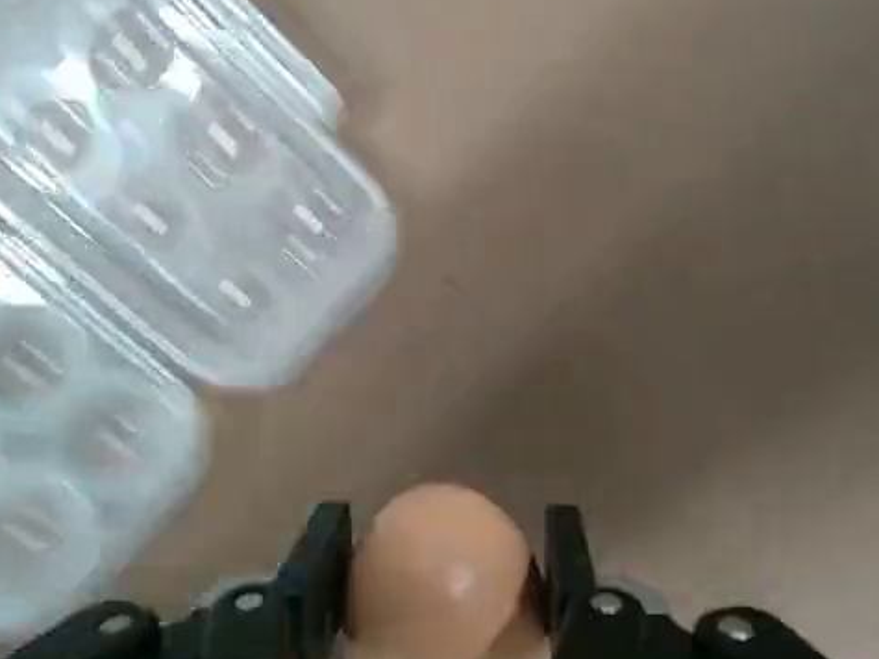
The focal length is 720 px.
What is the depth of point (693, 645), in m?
0.104
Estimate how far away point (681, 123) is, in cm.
31.0
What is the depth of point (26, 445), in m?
0.290
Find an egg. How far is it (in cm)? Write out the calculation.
Pixel: (443, 563)
Edges: (348, 611), (535, 611)
Apparent size = 535 - 348 = 187 px
Actual size ≈ 3.5 cm
Depth = focal length × actual size / apparent size = 720 × 3.5 / 187 = 13.5 cm
